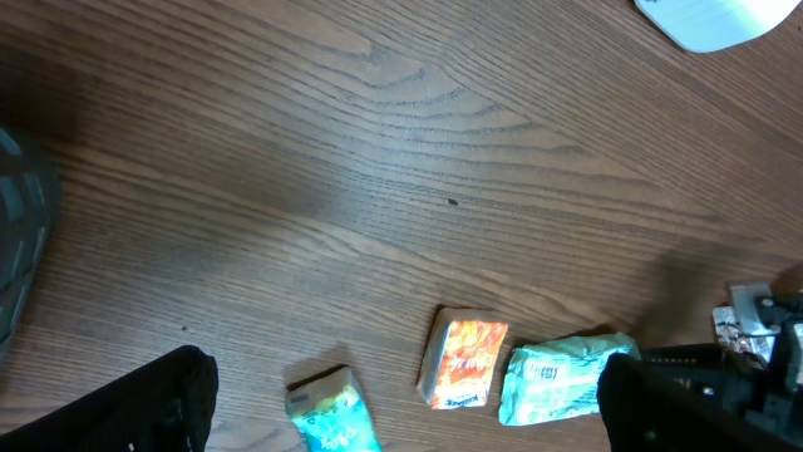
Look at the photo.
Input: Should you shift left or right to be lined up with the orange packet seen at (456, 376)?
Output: Looks like right.
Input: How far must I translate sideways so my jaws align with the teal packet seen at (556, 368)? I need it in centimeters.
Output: About 12.9 cm right.
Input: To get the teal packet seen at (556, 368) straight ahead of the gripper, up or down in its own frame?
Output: The gripper should go down.
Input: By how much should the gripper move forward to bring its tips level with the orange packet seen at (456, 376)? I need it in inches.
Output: Approximately 6.2 in.
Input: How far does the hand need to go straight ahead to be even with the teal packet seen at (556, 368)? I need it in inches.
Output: I'd say 7.2 in.
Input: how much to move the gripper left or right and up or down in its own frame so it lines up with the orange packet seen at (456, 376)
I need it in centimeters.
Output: Move 4.0 cm right and 16.4 cm down.
